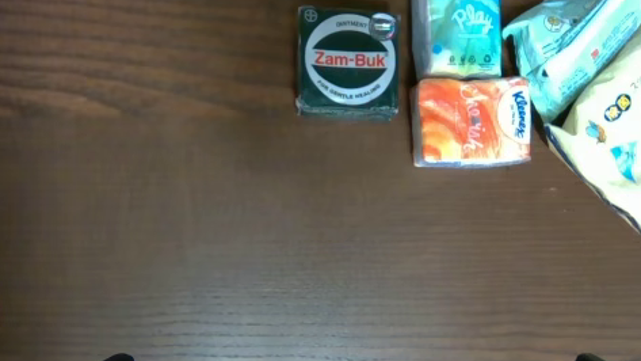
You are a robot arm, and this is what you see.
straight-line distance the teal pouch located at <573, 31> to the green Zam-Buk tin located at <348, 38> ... 0.139 metres
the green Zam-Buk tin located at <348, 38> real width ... 0.061 metres
